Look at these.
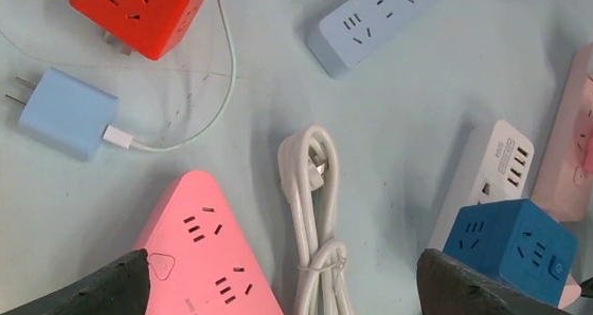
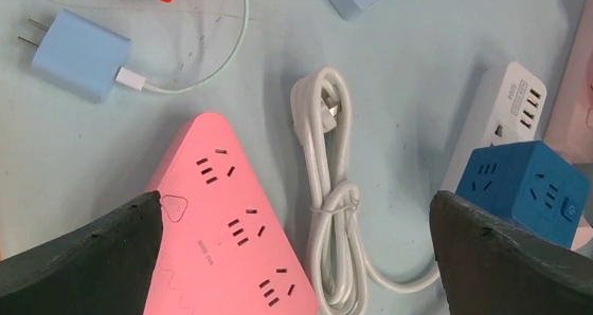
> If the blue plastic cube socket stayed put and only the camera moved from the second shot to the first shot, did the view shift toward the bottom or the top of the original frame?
the top
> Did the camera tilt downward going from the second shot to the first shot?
no
